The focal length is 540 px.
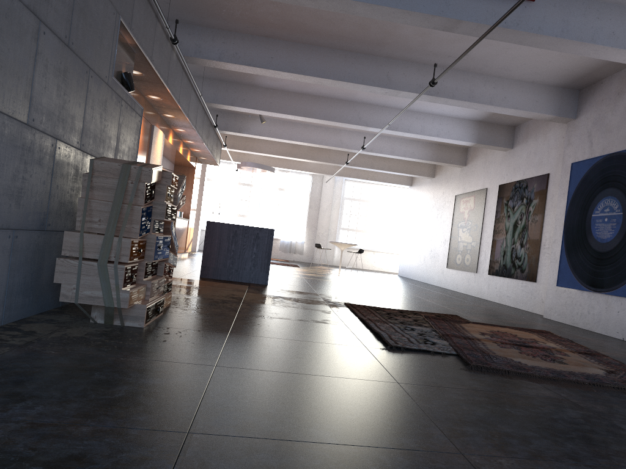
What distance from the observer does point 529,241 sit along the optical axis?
1085 centimetres

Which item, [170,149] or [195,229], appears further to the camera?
[195,229]

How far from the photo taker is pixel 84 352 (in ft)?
10.2

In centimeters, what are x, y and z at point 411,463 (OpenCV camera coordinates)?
(29, 82, 205)

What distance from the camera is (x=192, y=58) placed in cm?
854

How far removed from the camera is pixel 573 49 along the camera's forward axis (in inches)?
254

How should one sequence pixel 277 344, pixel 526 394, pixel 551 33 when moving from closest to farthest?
pixel 526 394 → pixel 277 344 → pixel 551 33

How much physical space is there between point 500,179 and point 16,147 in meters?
10.9

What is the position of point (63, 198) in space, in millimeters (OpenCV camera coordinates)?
(-2182, -381, 4338)

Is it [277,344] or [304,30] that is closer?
[277,344]

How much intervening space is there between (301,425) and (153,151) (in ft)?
25.6

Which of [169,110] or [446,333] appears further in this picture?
[169,110]

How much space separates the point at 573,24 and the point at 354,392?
17.5 feet

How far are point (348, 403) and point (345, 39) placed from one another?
270 inches

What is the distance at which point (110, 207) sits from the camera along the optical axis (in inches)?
161

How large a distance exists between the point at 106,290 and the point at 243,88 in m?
8.45

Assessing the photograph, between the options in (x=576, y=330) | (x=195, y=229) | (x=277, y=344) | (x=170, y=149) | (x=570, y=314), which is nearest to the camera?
(x=277, y=344)

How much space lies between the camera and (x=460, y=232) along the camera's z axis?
583 inches

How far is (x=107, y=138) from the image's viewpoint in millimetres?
5258

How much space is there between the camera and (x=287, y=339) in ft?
14.2

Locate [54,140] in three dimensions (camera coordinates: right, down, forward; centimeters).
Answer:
(-209, -79, 402)

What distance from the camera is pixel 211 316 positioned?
5011 millimetres

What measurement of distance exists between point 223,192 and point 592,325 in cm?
1716
